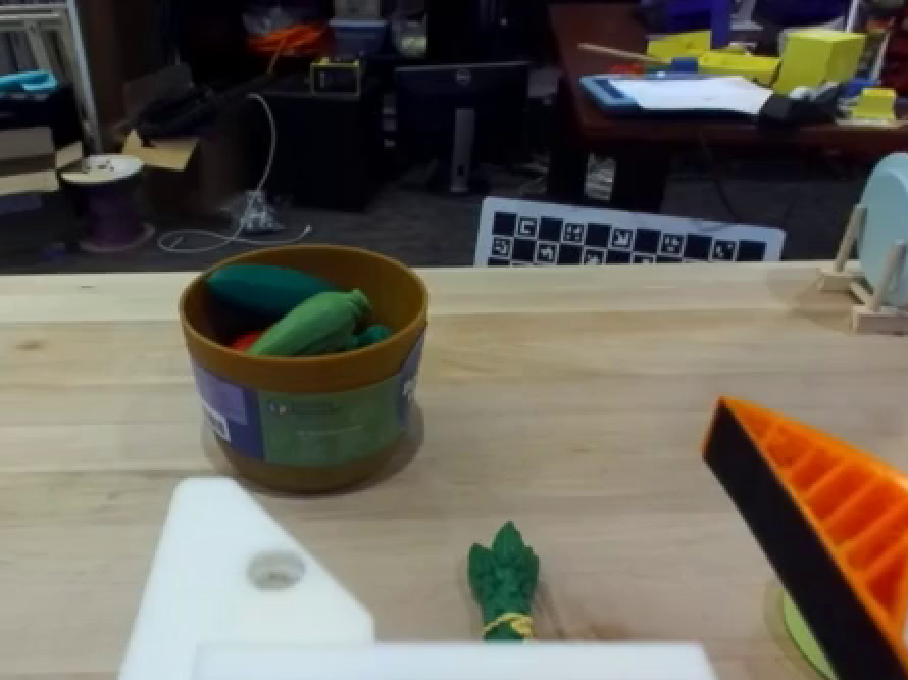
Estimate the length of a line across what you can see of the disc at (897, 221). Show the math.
Actual size ≈ 11.3 cm
Endpoints: (897, 154), (897, 307)
Size in pixels = 307 − 154 = 153 px
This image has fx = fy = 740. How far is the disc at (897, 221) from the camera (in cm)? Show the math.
Distance = focal length × actual size / size in pixels = 740 × 11.3 / 153 = 54.7 cm
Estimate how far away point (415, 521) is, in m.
0.41
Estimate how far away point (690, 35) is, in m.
1.96
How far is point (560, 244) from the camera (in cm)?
169.4
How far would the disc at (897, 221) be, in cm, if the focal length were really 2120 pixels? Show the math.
Distance = focal length × actual size / size in pixels = 2120 × 11.3 / 153 = 156.6 cm
